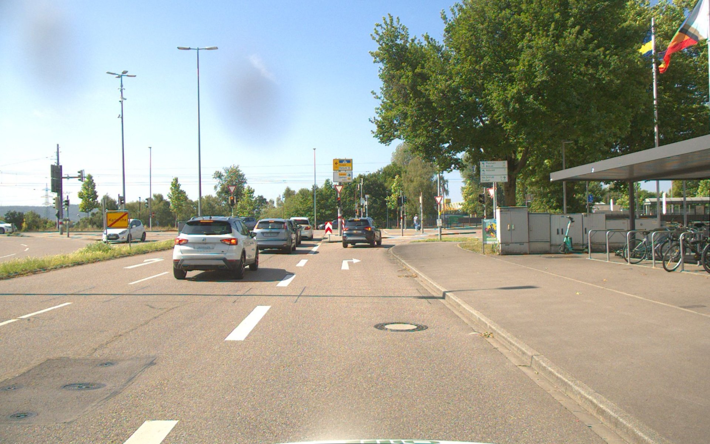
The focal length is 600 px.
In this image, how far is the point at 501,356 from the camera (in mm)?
6824

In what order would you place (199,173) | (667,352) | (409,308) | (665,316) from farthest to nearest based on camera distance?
(199,173) > (409,308) > (665,316) > (667,352)

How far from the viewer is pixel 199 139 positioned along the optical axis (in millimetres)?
39482

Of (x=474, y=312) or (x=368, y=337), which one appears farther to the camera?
(x=474, y=312)

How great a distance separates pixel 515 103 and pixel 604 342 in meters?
14.8

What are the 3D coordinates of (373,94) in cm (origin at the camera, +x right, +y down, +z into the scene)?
(60, -546, 2766)

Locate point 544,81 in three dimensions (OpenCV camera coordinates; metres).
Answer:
(6.20, -4.42, 20.19)

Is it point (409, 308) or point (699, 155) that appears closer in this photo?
point (409, 308)

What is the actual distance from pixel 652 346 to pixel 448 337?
2.44 meters

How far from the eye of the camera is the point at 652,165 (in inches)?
593

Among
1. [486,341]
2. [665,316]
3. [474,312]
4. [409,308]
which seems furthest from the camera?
[409,308]

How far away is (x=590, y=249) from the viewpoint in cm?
2084

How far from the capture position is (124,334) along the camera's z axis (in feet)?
26.5

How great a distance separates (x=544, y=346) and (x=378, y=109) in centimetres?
2111

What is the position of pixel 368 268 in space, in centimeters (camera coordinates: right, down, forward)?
(25, 149, 1888)

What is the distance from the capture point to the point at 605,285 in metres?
11.8

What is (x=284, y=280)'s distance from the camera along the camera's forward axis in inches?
589

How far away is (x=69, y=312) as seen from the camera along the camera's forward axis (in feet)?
32.0

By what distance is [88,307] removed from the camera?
10.4 m

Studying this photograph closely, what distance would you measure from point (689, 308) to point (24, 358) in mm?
8794

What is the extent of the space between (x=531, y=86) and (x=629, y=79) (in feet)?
13.0

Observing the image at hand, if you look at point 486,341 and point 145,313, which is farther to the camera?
point 145,313

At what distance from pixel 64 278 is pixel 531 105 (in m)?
15.2
